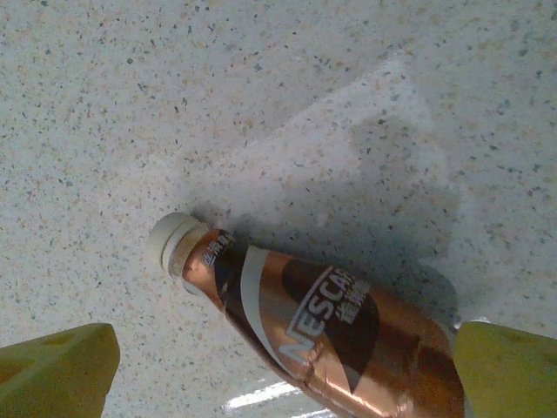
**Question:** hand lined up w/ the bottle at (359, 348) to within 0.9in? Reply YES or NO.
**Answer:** NO

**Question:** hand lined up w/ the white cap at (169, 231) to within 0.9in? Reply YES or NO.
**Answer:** NO

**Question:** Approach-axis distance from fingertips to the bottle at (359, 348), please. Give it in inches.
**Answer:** 0.9

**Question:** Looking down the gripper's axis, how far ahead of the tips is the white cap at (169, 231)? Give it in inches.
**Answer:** 3.3

